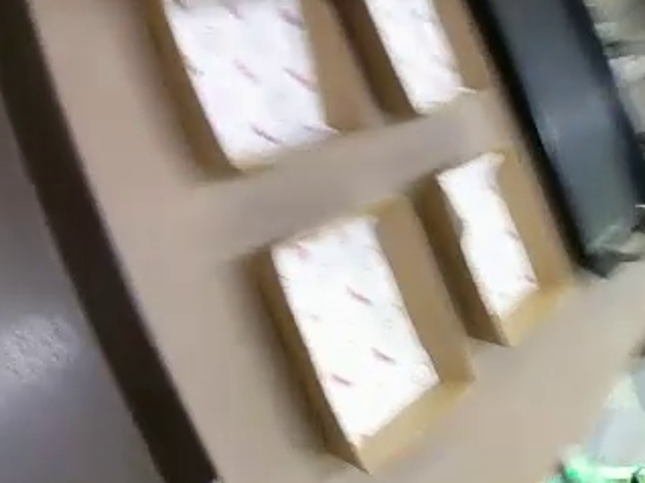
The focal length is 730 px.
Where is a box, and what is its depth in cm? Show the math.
Position in the image: (364, 346)
Endpoints: (327, 224), (416, 441)
Size in the image = √((416 − 327)² + (441 − 224)²) = 235 px
Physical size ≈ 15.5 cm
Depth = focal length × physical size / size in the image = 730 × 15.5 / 235 = 48.1 cm
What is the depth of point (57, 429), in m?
0.310
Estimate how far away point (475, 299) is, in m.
0.568
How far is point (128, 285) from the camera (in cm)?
33.1
